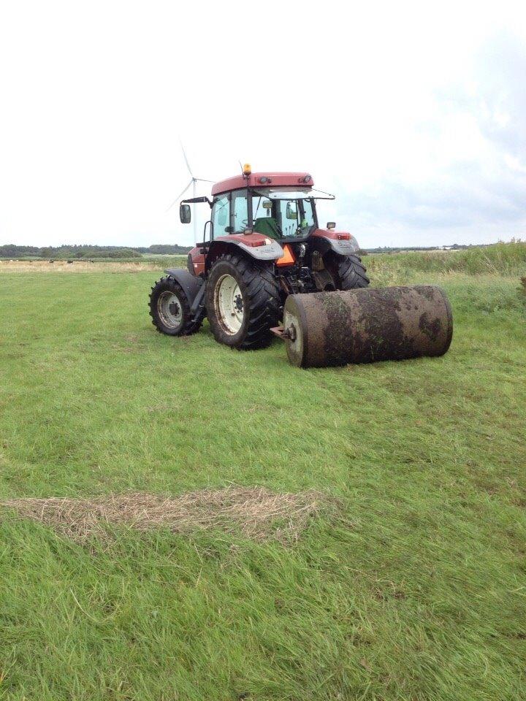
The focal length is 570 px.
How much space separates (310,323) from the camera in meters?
5.87

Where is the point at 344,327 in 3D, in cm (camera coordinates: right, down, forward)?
(85, -24, 595)

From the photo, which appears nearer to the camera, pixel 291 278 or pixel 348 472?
pixel 348 472

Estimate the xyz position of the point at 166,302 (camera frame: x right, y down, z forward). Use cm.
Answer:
(-160, -79, 941)

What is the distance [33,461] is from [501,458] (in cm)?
298

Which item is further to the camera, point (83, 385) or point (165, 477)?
point (83, 385)

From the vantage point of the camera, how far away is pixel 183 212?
870 centimetres

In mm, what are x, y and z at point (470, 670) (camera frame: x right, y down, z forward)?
(683, 1053, 1866)

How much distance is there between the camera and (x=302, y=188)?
816 centimetres

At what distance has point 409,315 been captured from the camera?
6148 millimetres

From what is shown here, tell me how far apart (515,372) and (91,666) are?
5165 mm

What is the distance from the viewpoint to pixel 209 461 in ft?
11.5

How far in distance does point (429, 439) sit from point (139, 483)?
1.96 m

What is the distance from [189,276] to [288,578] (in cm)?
709

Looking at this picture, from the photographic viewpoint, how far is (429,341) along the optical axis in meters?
6.27

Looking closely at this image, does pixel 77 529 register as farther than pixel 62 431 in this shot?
No

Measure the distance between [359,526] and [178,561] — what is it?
2.85 feet

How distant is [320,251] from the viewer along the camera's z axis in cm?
808

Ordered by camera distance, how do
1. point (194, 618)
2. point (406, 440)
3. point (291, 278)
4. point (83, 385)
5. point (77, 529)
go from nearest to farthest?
point (194, 618) → point (77, 529) → point (406, 440) → point (83, 385) → point (291, 278)

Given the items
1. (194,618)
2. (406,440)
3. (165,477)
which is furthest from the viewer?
(406,440)

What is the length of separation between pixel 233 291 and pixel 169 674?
6.35 m

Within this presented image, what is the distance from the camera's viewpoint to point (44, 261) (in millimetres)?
47750

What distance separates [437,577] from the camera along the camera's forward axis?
2.32 metres
